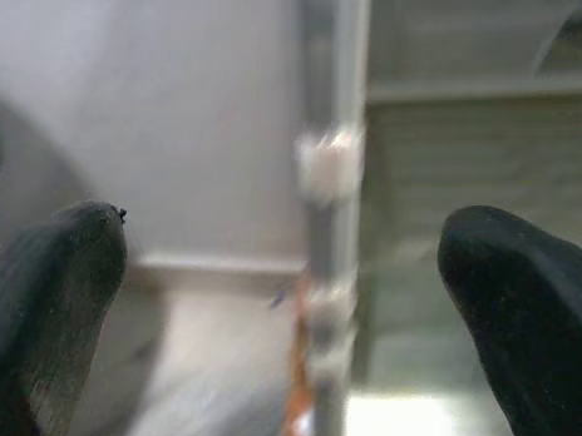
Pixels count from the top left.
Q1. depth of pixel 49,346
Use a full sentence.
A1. In camera coordinates, pixel 49,346 has a depth of 6.7 centimeters.

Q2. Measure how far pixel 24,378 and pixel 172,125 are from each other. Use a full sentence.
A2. The actual distance between pixel 24,378 and pixel 172,125 is close to 78.4 centimeters.

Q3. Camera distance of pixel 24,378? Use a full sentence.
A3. Pixel 24,378 sits 6.1 centimeters from the camera.

